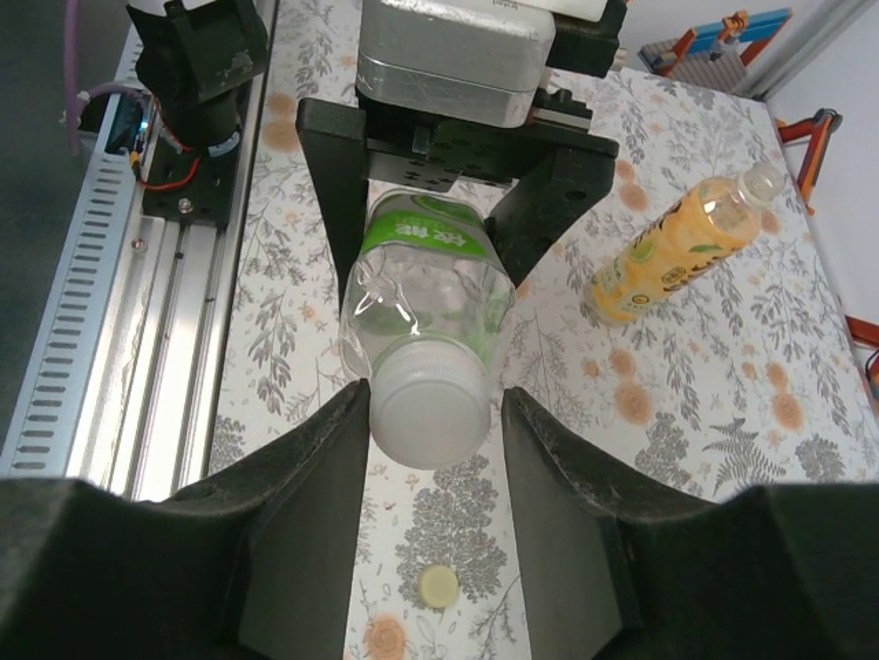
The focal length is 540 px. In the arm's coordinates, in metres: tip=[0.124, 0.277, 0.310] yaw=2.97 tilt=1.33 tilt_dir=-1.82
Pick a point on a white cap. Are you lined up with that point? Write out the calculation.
White cap: at (431, 402)
Spot straight below the gripper: (435, 397)
Error right in the picture ≈ -0.003 m
Error up in the picture ≈ -0.004 m
Picture right, in the arm's axes = (cos(yaw), sin(yaw)) = (cos(2.97), sin(2.97)) = (-0.985, 0.171)
Picture up, in the arm's axes = (-sin(yaw), cos(yaw)) = (-0.171, -0.985)
Move = error right × picture right + error up × picture up = -0.003 × (-0.985, 0.171) + (-0.004) × (-0.171, -0.985) = (0.004, 0.003) m
New position = tip + move = (0.124, 0.277) + (0.004, 0.003) = (0.128, 0.280) m
Distance to move = √(0.004² + 0.003²) = 0.005 m
Lined up (within 0.02 m)? 0.005 < 0.02, so yes
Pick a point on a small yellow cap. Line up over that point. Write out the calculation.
Small yellow cap: at (440, 589)
Spot straight below the gripper: (435, 397)
Error right in the picture ≈ 0.094 m
Error up in the picture ≈ -0.048 m
Picture right, in the arm's axes = (cos(yaw), sin(yaw)) = (cos(2.97), sin(2.97)) = (-0.985, 0.171)
Picture up, in the arm's axes = (-sin(yaw), cos(yaw)) = (-0.171, -0.985)
Move = error right × picture right + error up × picture up = 0.094 × (-0.985, 0.171) + (-0.048) × (-0.171, -0.985) = (-0.084, 0.063) m
New position = tip + move = (0.124, 0.277) + (-0.084, 0.063) = (0.040, 0.340) m
Distance to move = √((-0.084)² + 0.063²) = 0.105 m
Lined up before moving (within 0.02 m)? 0.105 ≥ 0.02, so no
